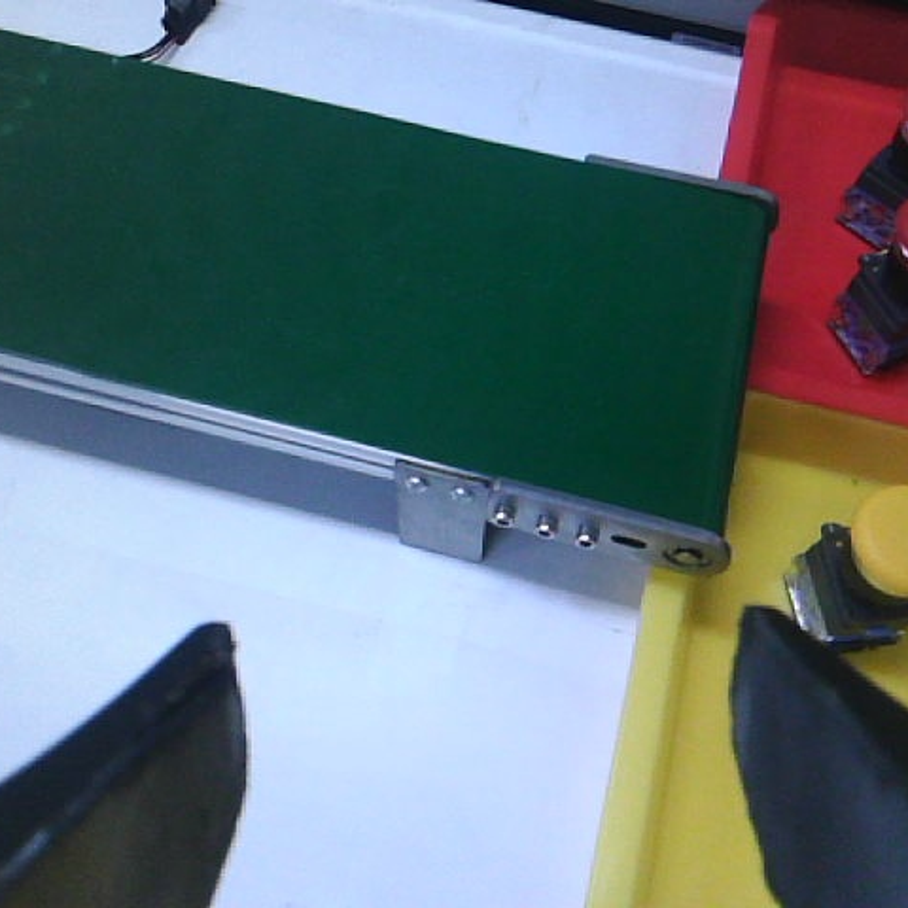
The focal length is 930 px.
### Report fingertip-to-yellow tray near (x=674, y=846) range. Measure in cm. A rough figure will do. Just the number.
24

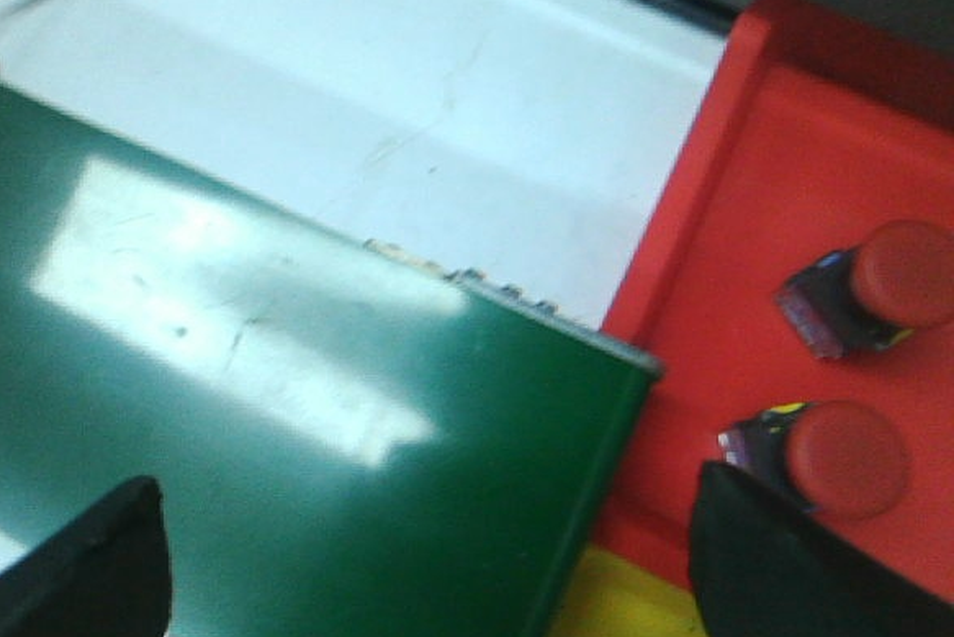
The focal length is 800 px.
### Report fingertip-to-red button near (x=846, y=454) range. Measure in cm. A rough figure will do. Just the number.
20

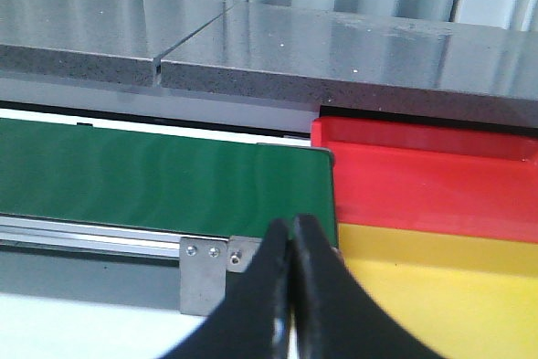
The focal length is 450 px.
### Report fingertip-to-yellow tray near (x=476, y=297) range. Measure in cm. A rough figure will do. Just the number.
32

